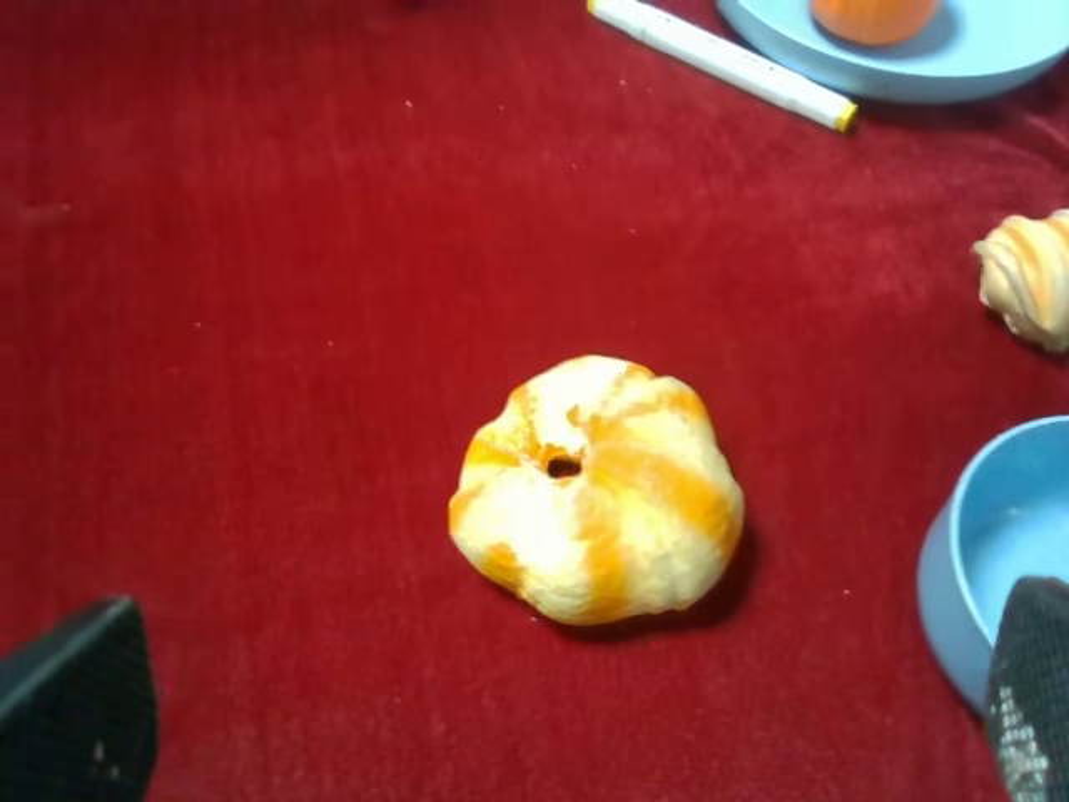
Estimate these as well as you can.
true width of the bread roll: 109 mm
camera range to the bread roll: 345 mm
